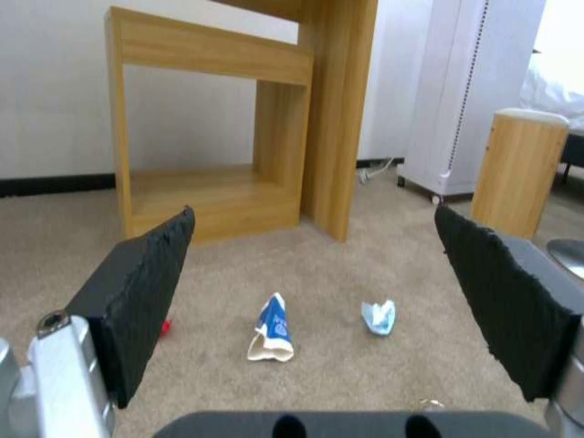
[request] At what distance from the camera does the blue-white carton at (272, 331) appear?
[reply] approx. 609 mm
[request] how about the surface at (198, 271), is it farther than 600 mm from the camera
Yes or no?
[reply] yes
[request] Please give distance of the surface at (457, 134) from the blue-white carton at (272, 331).
[reply] approx. 1260 mm
[request] distance camera the surface at (168, 277)
[reply] approx. 101 mm
[request] Does the surface at (540, 202) lie beyond 600 mm of the camera? Yes or no?
[reply] yes
